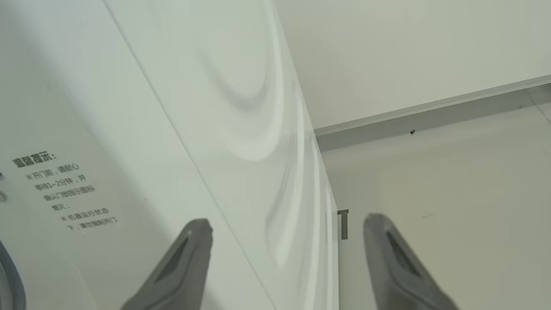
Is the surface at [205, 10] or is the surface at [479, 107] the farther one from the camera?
Comparing how far the surface at [205, 10] and the surface at [479, 107] are from the camera, the farther is the surface at [479, 107].
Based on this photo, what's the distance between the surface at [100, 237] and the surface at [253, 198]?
The surface at [100, 237] and the surface at [253, 198] are 14 cm apart.
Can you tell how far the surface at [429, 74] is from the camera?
The z-distance from the camera to the surface at [429, 74] is 79 cm.
